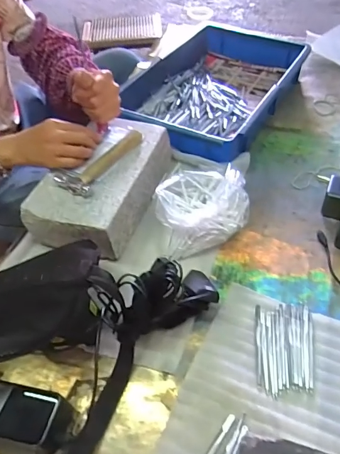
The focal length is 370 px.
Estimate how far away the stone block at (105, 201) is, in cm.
61.4
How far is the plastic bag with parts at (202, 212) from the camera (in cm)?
59.3
